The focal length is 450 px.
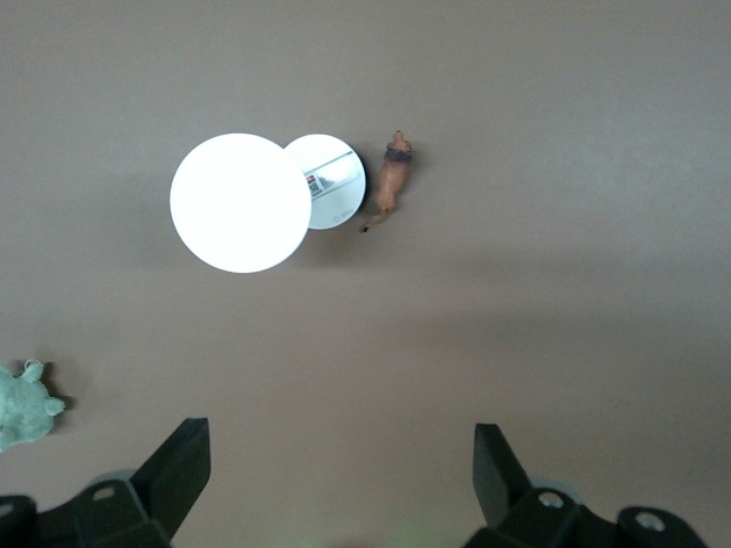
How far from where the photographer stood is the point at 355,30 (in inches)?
22.43

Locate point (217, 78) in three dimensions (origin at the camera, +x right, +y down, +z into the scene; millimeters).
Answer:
(-189, -251, 578)

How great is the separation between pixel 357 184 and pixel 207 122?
0.699ft

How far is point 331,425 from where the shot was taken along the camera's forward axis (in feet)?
2.13

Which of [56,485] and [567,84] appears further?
[56,485]

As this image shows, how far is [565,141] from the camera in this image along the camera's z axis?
589 millimetres

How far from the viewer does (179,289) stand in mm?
620

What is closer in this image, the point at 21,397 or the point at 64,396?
the point at 21,397

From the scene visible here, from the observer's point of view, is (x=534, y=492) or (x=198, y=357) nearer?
(x=534, y=492)

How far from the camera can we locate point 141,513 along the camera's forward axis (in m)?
0.10

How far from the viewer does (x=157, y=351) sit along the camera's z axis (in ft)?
2.08

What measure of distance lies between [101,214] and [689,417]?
0.88 metres

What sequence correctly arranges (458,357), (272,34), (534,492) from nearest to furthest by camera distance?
(534,492)
(272,34)
(458,357)

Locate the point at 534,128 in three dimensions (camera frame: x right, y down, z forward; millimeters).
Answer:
(221, -191, 587)

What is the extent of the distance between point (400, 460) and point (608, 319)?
360mm

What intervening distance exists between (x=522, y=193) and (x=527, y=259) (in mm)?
90

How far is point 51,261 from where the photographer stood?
0.61 metres

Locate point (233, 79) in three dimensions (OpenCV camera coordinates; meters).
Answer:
(-0.170, -0.249, 0.578)

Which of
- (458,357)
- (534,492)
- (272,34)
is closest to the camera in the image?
(534,492)

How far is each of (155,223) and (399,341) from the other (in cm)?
36.9

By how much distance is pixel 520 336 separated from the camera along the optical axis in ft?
2.06

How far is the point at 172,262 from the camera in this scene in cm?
61.5

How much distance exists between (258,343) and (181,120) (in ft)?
1.03
